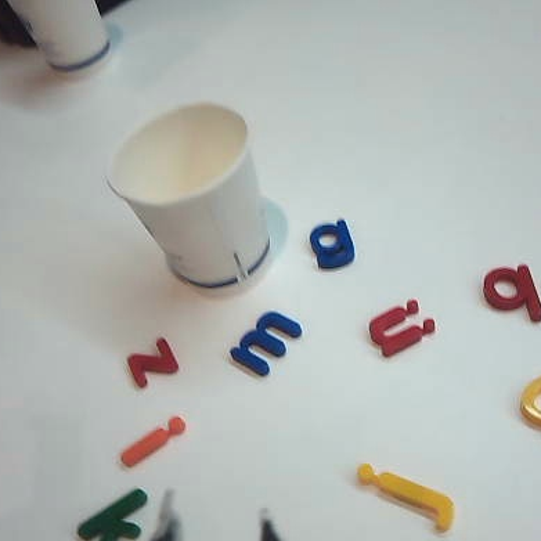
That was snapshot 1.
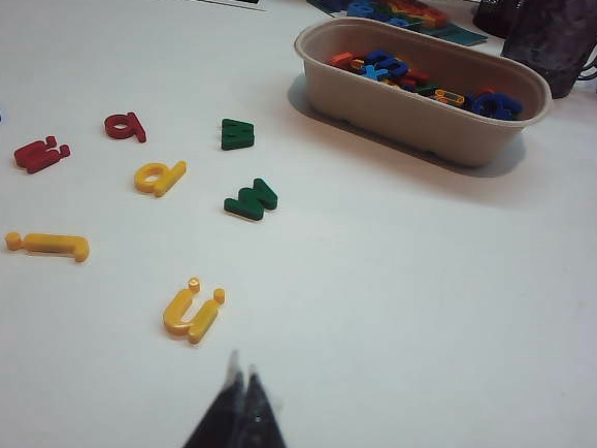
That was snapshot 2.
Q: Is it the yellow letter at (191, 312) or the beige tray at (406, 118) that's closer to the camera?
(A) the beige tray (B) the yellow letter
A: B
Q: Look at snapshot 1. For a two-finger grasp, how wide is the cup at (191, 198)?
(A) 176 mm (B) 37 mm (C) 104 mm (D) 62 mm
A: D
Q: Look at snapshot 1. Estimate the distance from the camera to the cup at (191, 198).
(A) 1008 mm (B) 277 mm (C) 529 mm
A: B
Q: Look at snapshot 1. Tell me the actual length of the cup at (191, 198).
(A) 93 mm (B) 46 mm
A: A
